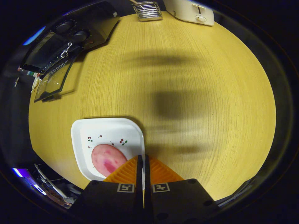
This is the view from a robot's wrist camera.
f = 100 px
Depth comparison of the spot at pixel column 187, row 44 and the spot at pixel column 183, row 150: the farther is the spot at pixel column 187, row 44.
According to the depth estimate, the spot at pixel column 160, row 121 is 15 cm from the camera.
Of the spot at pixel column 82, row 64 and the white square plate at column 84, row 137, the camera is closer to the white square plate at column 84, row 137.
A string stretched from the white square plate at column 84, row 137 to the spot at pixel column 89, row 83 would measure 13 cm.
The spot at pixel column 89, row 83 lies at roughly 19 cm from the camera.
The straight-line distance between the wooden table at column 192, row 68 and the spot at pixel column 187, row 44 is 9 cm.
